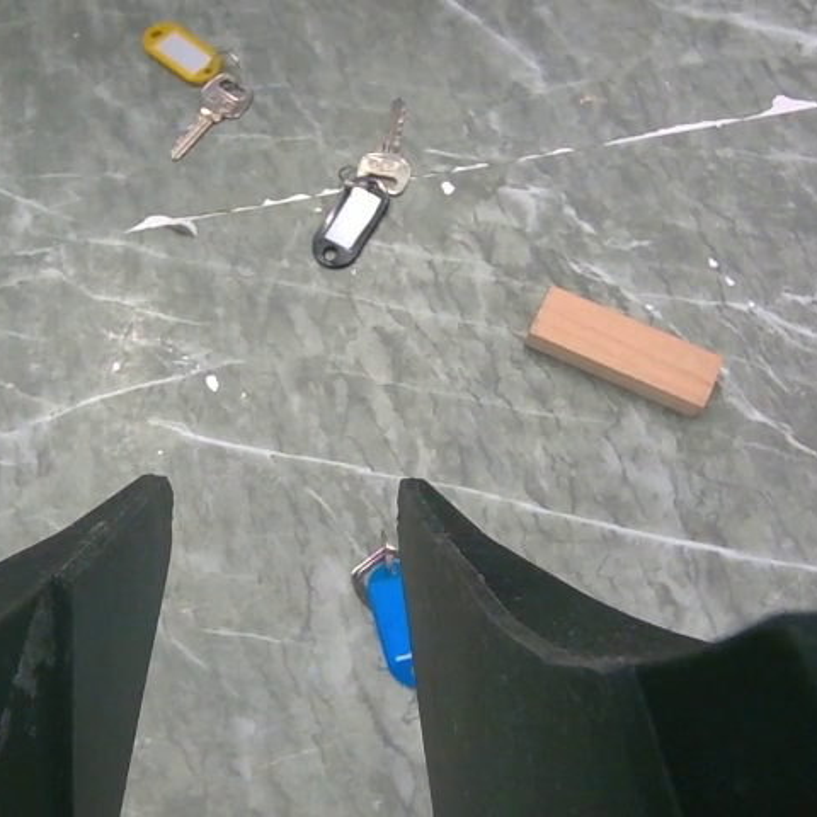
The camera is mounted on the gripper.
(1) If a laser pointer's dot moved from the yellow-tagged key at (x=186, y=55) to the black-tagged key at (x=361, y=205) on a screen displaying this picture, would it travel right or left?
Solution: Right
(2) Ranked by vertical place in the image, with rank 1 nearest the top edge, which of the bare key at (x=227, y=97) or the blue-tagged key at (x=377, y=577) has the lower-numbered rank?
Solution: The bare key
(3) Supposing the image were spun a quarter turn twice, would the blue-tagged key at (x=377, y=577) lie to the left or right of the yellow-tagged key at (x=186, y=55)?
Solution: Left
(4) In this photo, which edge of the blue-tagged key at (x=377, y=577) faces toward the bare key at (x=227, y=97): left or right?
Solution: Left
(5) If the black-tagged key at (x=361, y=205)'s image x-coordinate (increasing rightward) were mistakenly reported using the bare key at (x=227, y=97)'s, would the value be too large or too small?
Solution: Too small
